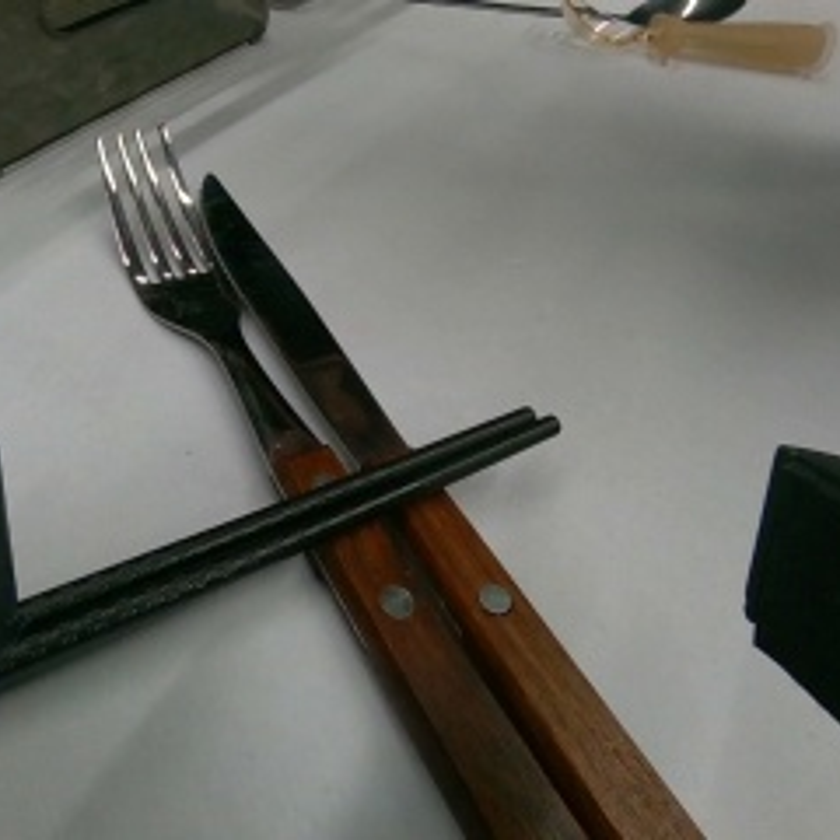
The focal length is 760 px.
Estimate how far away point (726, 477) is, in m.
0.179
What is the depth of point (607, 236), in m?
0.239
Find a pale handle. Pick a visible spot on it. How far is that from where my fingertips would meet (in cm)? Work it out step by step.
Where the fingertips would meet: pixel (376, 470), depth ≈ 11.4 cm
Pale handle: pixel (771, 47), depth ≈ 33.4 cm
Forward = object depth - fingertip depth = 33.4 - 11.4 = 22.0 cm
Right of the fingertips ≈ 19.5 cm
Down from the fingertips ≈ -17.3 cm
Total distance = sqrt(forward^2 + right^2 + down^2) = sqrt(22.0^2 + 19.5^2 + (-17.3)^2) = 34.1 cm
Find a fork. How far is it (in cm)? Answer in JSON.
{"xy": [505, 799], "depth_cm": 11.4}
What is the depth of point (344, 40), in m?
0.305
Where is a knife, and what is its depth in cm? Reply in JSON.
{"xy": [603, 775], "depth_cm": 11.8}
